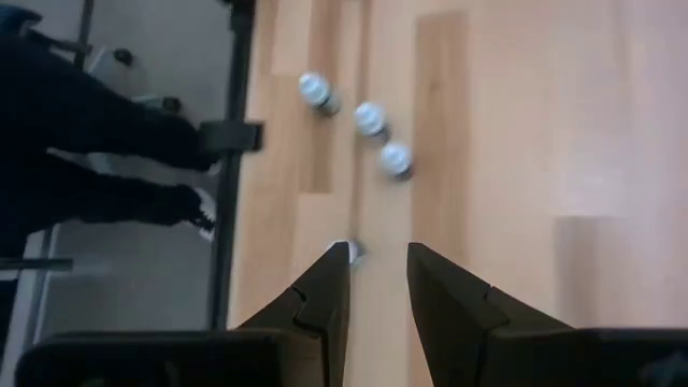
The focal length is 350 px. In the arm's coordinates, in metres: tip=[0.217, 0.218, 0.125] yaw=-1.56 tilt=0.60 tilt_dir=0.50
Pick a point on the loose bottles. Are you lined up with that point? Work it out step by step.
Loose bottles: at (371, 118)
Spot straight below the gripper: (422, 253)
Gap right in the picture: about -0.025 m
Gap up in the picture: about 0.084 m
Picture right, in the arm's axes = (cos(yaw), sin(yaw)) = (cos(-1.56), sin(-1.56)) = (0.011, -1.000)
Picture up, in the arm's axes = (-sin(yaw), cos(yaw)) = (1.000, 0.011)
Move = gap right * picture right + gap up * picture up = -0.025 * (0.011, -1.000) + 0.084 * (1.000, 0.011) = (0.084, 0.026) m
Target = tip + move = (0.217, 0.218) + (0.084, 0.026) = (0.301, 0.244) m
Length of the move = sqrt(0.084^2 + 0.026^2) = 0.088 m
Lined up (within 0.02 m)? 0.088 >= 0.02, so no
